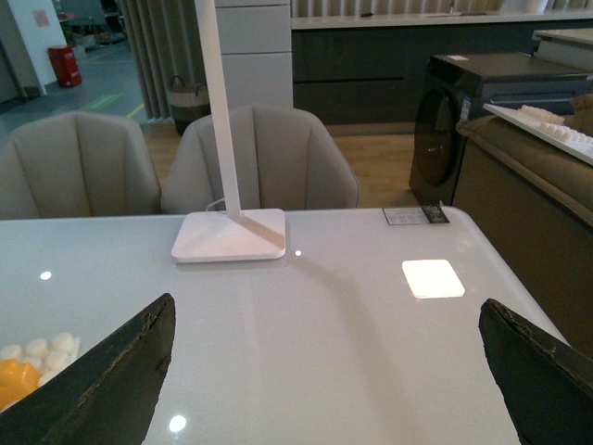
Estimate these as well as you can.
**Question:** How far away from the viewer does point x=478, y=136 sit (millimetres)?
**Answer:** Approximately 1633 millimetres

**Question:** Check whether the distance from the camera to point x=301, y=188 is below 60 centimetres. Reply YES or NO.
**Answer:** NO

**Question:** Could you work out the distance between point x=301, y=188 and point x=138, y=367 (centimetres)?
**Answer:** Approximately 95.0 centimetres

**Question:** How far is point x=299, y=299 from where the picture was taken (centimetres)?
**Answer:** Approximately 62.8 centimetres

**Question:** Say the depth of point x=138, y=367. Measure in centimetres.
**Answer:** Approximately 7.9 centimetres

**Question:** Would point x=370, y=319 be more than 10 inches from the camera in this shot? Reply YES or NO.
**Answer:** YES

